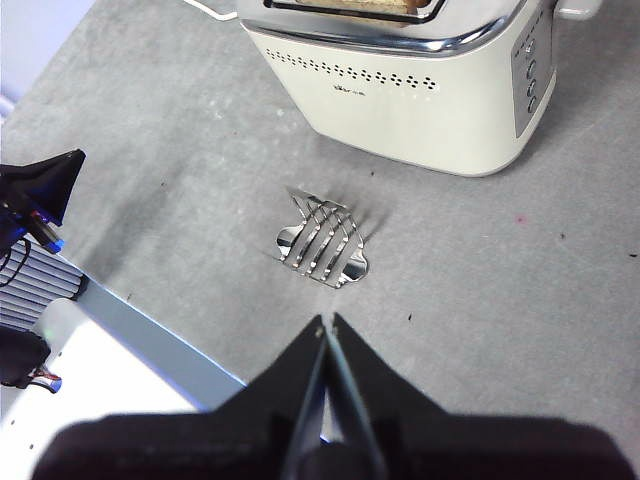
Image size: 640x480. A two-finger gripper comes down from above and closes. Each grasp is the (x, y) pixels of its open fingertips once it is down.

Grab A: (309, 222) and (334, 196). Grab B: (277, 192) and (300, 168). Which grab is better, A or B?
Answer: A

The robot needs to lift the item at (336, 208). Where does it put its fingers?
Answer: [[313, 221], [328, 197]]

